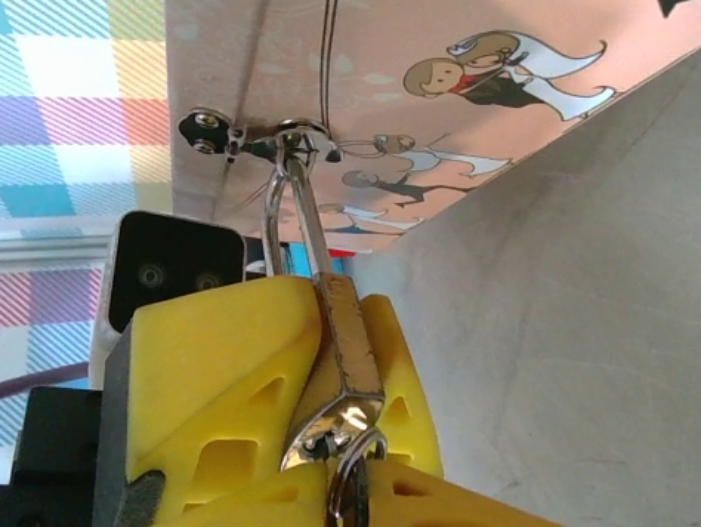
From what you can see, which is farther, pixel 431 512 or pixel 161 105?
pixel 161 105

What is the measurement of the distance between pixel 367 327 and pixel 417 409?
0.058ft

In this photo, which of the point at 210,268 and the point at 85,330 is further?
the point at 85,330

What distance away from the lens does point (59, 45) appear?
564 mm

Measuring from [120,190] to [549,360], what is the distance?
74.3cm

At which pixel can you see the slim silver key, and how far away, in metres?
(332,437), 0.093 metres

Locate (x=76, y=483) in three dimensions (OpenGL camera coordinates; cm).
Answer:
(-6.6, -5.3, -13.6)

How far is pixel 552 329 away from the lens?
190 millimetres

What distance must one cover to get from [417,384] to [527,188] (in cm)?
11.9

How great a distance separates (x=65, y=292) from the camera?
894 millimetres

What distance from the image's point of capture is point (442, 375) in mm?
271

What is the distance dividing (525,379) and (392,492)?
0.142 m

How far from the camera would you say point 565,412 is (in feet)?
0.610

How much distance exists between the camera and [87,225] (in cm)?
88.2

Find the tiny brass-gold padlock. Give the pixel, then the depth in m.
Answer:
(346, 338), 0.094 m

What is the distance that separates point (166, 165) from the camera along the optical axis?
772 millimetres

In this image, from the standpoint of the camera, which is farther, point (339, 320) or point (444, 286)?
point (444, 286)

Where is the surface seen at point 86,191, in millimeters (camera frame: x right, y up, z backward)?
(-367, 100, -799)

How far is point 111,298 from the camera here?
167mm
